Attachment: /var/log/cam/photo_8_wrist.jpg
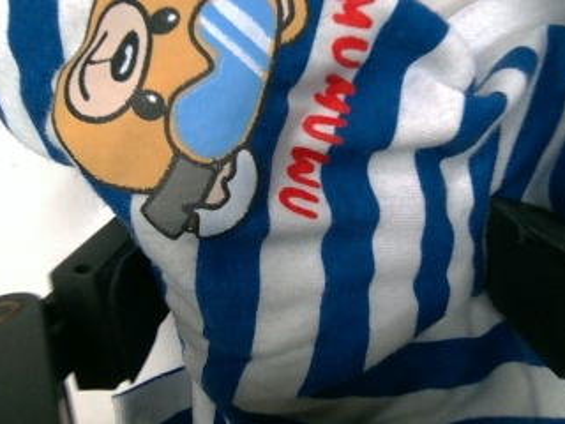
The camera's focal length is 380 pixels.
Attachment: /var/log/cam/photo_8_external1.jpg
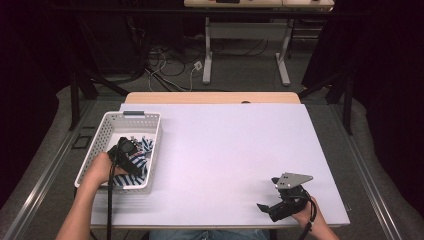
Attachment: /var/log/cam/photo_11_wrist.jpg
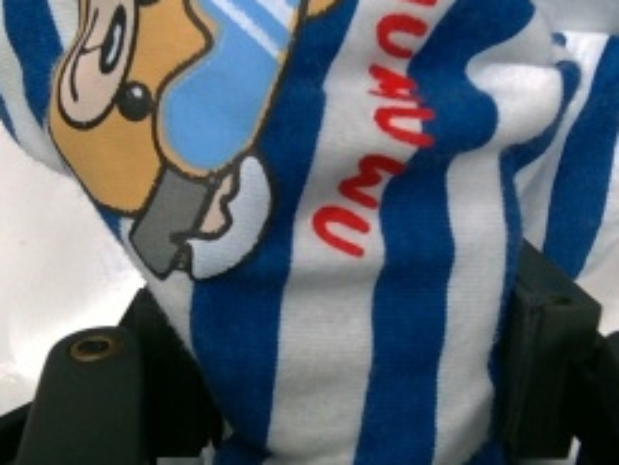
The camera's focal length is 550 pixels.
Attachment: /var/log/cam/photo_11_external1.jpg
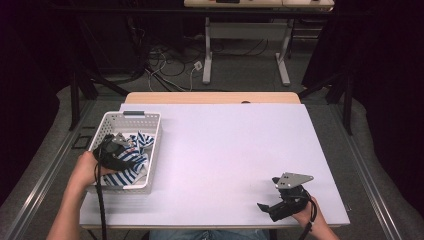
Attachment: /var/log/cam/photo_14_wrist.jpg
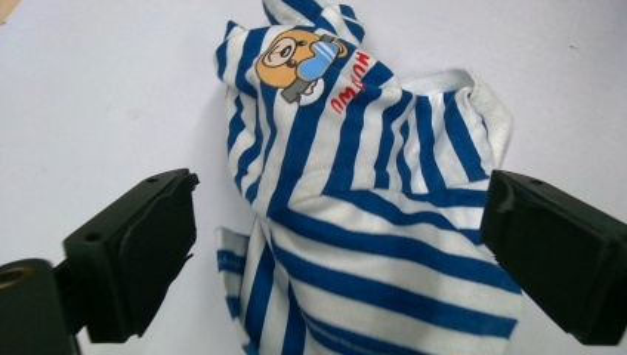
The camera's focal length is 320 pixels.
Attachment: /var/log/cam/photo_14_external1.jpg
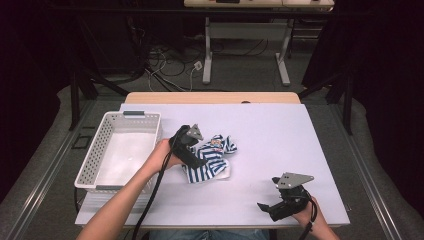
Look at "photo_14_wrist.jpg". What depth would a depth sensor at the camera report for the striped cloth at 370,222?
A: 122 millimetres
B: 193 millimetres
A
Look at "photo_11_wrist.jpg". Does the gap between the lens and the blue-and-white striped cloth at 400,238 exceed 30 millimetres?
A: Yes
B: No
A
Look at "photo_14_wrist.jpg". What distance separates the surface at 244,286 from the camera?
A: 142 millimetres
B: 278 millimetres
A
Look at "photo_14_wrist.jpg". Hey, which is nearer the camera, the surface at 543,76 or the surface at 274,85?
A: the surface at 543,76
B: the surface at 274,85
B
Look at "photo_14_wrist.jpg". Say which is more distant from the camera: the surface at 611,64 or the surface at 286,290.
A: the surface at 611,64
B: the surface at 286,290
A
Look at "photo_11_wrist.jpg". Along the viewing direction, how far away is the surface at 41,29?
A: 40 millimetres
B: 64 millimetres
B
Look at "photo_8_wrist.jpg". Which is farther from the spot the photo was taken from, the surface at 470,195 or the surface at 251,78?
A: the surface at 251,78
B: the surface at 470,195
B
